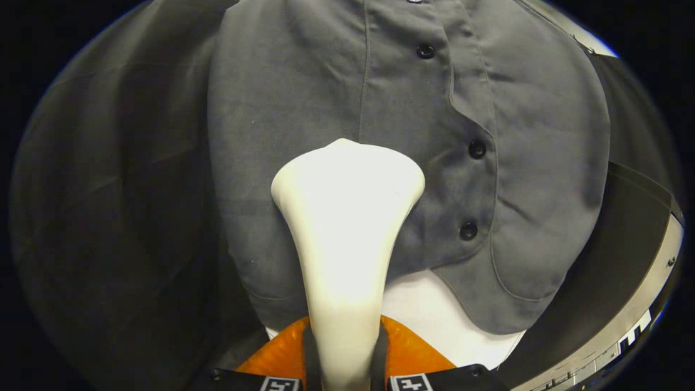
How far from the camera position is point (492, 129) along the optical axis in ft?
0.555

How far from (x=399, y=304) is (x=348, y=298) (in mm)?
117

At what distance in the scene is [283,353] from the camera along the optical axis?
0.277 feet

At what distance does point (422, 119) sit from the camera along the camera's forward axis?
7.09 inches

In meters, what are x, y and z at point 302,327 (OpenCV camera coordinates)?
(-0.028, 0.090, 0.114)

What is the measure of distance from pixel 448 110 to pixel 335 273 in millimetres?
172

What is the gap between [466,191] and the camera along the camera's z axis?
0.181 m

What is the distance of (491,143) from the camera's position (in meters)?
0.170

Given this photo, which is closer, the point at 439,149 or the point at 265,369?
the point at 265,369

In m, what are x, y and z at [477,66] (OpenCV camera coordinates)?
(0.125, -0.150, 0.160)

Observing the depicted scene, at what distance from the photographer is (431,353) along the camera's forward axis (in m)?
0.080

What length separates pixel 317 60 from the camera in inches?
7.20

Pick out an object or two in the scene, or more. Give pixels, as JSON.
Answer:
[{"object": "limp shirt", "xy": [310, 100]}, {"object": "cream garment steamer", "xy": [345, 243]}]

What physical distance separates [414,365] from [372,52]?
26.2 cm

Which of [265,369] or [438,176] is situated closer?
[265,369]

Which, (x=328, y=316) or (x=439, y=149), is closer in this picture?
(x=328, y=316)

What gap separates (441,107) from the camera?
0.174m

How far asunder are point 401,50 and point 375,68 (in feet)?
0.117
